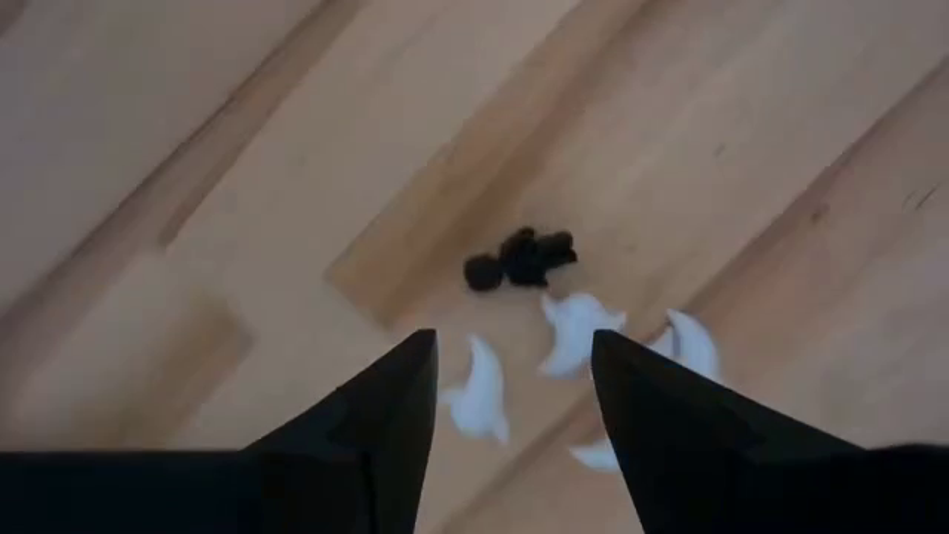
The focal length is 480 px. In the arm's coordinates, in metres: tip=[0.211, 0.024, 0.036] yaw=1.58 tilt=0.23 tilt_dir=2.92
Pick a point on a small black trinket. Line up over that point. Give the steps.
Small black trinket: pixel (521, 258)
Spot straight below the gripper: (501, 310)
Gap right in the picture ~ 0.005 m
Gap up in the picture ~ 0.018 m
Picture right, in the arm's axes = (cos(yaw), sin(yaw)) = (cos(1.58), sin(1.58)) = (-0.009, 1.000)
Picture up, in the arm's axes = (-sin(yaw), cos(yaw)) = (-1.000, -0.009)
Move = gap right * picture right + gap up * picture up = 0.005 * (-0.009, 1.000) + 0.018 * (-1.000, -0.009) = (-0.018, 0.005) m
Target = tip + move = (0.211, 0.024) + (-0.018, 0.005) = (0.193, 0.029) m
Length of the move = sqrt((-0.018)**2 + 0.005**2) = 0.019 m
Already lined up (within 0.02 m)? 0.019 < 0.02, so yes
